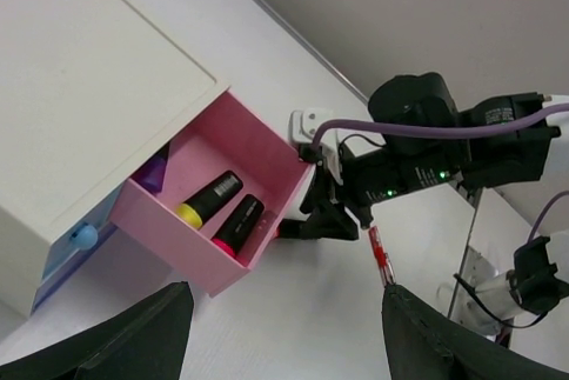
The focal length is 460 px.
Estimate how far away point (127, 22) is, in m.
0.40
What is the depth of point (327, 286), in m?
0.60
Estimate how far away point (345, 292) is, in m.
0.61
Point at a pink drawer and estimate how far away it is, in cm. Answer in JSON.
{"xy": [226, 139], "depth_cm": 47.3}
